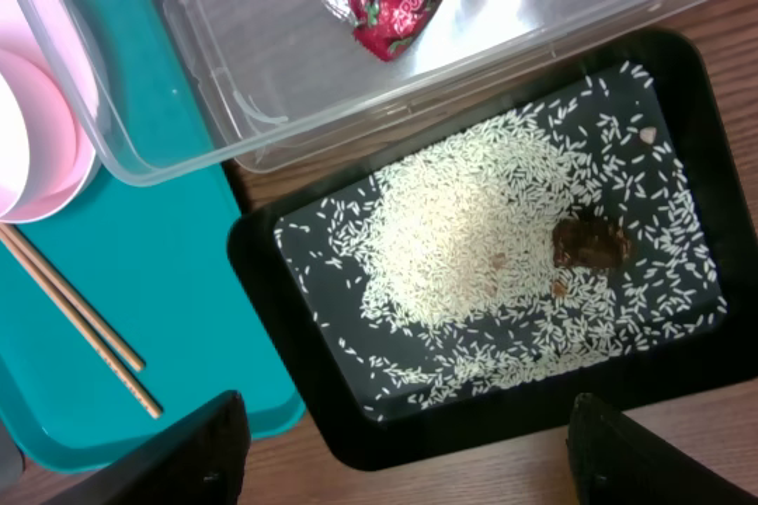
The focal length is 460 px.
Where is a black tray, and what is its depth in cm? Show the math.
Pixel: (710, 359)
Endpoints: (272, 336), (740, 191)
Size in the image = √((740 − 272)² + (336 − 191)²) = 490 px
Physical size ≈ 27.2 cm
Distance = focal length × physical size / size in the image = 460 × 27.2 / 490 = 25.5 cm
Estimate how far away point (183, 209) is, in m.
0.32
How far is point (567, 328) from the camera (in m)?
0.29
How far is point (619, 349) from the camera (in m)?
0.28
